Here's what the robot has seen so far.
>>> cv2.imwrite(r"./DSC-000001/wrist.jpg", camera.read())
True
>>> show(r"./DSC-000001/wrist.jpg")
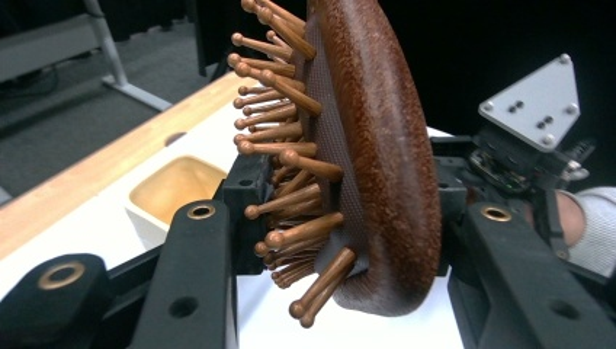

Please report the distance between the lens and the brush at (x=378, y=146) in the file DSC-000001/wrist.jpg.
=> about 0.065 meters
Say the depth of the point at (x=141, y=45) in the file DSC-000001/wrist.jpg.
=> about 2.086 meters
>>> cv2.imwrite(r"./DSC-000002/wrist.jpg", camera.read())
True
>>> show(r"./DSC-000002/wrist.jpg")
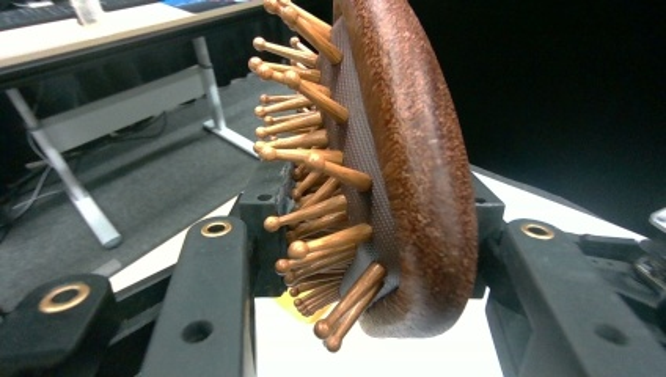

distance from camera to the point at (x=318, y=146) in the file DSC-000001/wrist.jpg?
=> about 0.088 meters
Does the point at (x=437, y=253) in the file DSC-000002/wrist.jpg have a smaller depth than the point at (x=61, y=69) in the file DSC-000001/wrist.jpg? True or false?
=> true
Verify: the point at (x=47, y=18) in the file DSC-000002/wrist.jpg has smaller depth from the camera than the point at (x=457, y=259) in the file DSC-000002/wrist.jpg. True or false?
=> false
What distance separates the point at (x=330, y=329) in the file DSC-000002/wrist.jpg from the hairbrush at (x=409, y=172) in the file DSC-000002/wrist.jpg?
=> about 0.038 meters
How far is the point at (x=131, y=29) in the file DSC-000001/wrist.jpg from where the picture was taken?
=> about 2.020 meters
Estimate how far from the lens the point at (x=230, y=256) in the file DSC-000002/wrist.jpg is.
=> about 0.067 meters
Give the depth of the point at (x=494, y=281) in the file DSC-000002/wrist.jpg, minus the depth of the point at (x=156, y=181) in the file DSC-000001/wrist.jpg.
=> -0.212 meters
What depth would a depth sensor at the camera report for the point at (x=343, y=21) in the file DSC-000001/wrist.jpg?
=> about 0.072 meters
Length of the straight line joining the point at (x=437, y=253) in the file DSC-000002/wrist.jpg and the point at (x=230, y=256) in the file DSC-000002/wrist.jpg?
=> about 0.040 meters
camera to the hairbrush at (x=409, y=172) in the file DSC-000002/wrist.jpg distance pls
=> about 0.065 meters
